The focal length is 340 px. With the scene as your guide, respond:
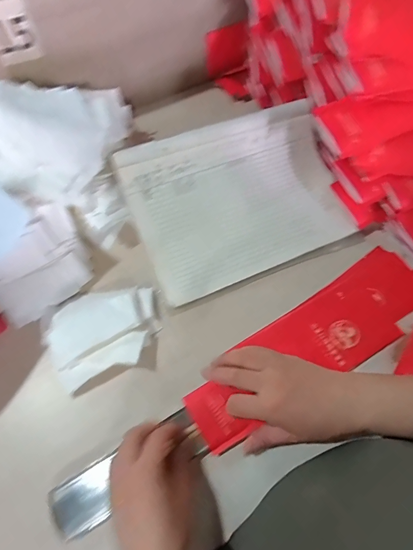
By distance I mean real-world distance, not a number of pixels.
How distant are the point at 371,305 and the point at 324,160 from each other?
220 millimetres

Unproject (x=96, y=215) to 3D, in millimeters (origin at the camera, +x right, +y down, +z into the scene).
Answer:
(-144, -78, 448)

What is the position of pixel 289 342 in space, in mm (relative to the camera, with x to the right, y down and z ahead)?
(103, 84, 429)

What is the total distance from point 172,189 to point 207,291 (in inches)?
5.95

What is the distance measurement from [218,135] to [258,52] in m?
0.151

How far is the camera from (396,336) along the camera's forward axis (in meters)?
0.437

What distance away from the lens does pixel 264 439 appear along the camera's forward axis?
365mm

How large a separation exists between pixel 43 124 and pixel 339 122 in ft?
1.183

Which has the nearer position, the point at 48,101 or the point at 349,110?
the point at 48,101

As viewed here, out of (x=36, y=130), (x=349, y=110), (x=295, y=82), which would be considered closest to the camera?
(x=36, y=130)

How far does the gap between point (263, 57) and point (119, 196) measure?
0.305 meters

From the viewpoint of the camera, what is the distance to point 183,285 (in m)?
0.467

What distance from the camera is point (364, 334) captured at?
1.429 ft

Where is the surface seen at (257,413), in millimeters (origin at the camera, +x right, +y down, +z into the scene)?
(51, 139, 346)

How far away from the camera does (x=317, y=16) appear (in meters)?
0.441

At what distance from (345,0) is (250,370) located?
1.498 ft

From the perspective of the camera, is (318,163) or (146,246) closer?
(146,246)

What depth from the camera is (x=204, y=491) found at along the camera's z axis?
0.371 metres

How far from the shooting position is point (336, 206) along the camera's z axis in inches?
20.17

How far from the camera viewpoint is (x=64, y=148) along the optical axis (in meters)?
0.410

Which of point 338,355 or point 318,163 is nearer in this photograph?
point 338,355

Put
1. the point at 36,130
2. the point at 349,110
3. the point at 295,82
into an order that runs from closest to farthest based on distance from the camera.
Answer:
1. the point at 36,130
2. the point at 349,110
3. the point at 295,82

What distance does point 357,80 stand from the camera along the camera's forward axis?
442 millimetres
